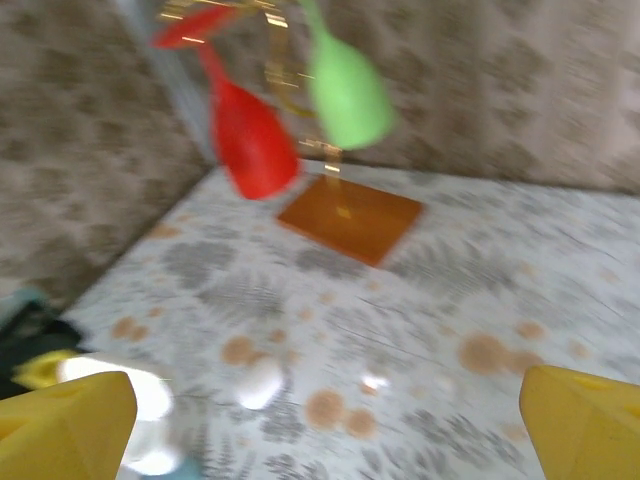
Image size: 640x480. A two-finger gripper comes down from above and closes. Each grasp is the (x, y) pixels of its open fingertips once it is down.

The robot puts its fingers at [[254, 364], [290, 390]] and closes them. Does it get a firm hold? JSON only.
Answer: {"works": true}

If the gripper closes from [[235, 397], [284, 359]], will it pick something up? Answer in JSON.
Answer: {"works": true}

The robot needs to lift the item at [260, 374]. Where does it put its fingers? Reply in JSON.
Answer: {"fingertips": [[236, 414], [284, 355]]}

